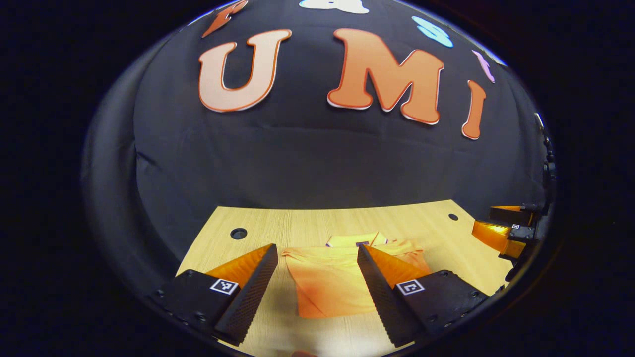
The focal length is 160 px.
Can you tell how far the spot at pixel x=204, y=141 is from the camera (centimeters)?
38.4 centimeters
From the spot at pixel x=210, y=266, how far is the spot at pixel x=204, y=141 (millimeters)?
410 millimeters
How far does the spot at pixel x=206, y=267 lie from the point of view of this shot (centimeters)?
28.1 centimeters
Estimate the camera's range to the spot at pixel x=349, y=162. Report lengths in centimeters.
46.6 centimeters
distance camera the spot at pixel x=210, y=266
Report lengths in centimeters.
28.8 centimeters
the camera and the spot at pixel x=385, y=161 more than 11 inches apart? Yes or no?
yes
